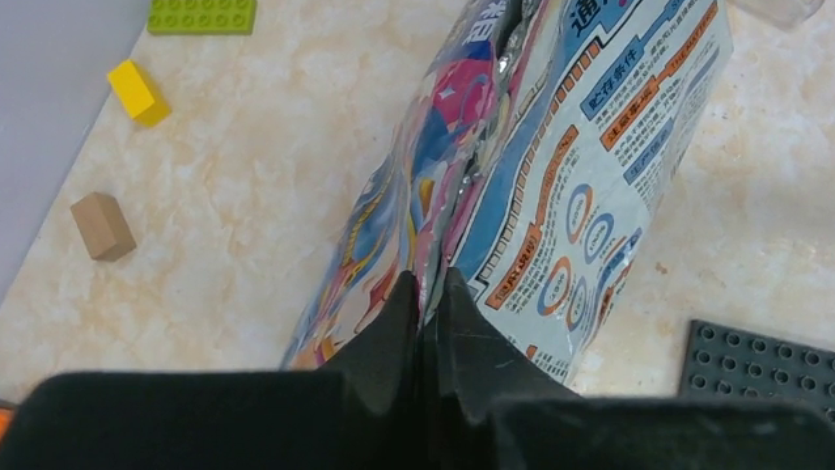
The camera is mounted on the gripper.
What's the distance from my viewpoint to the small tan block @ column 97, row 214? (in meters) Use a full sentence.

Relative to the camera, the small tan block @ column 97, row 214 sits at a depth of 0.448 m.

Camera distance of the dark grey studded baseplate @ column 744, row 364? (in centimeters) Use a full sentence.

In this image, the depth of the dark grey studded baseplate @ column 744, row 364 is roughly 36.8 cm.

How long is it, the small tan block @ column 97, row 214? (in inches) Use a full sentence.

Measured along its longest side, the small tan block @ column 97, row 214 is about 2.2 in.

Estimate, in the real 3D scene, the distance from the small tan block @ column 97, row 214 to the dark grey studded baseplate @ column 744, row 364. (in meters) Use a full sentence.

The Euclidean distance from the small tan block @ column 97, row 214 to the dark grey studded baseplate @ column 744, row 364 measures 0.489 m.

